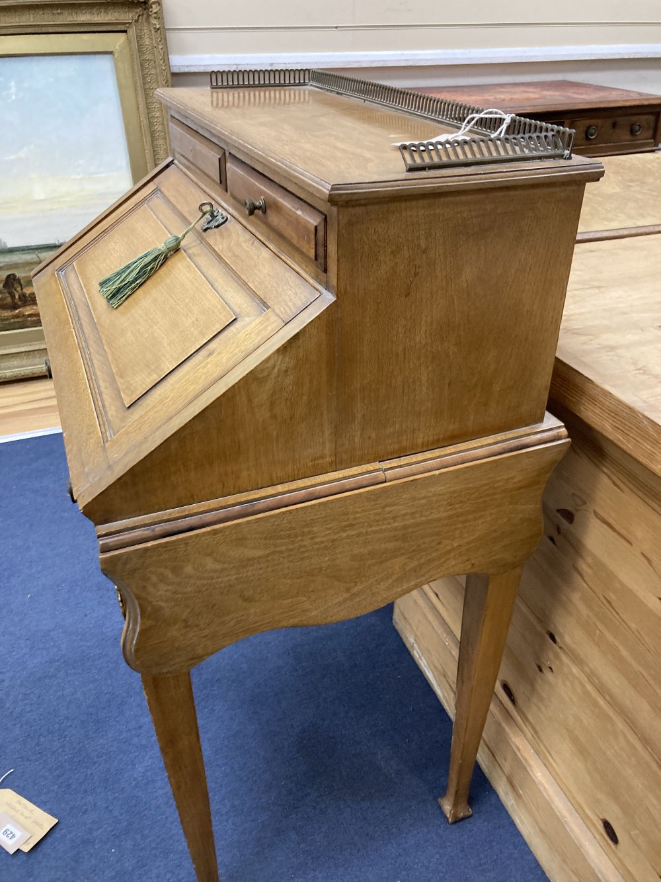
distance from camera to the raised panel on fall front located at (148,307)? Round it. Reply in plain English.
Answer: About 128 cm.
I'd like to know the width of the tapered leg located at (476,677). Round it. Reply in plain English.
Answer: 5 cm wide.
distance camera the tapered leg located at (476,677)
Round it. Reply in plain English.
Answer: Looks like 141 cm.
